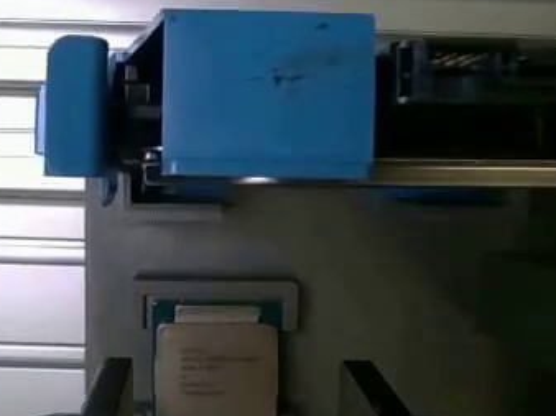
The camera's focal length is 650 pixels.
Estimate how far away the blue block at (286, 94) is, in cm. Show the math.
True size ≈ 2.5 cm
Edges: (165, 92), (373, 97)
Apparent size = √((373 - 165)² + (97 - 92)²) = 208 px
Distance = focal length × true size / apparent size = 650 × 2.5 / 208 = 7.8 cm
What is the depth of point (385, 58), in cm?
8.4
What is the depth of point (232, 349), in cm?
21.9
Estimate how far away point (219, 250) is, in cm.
23.0
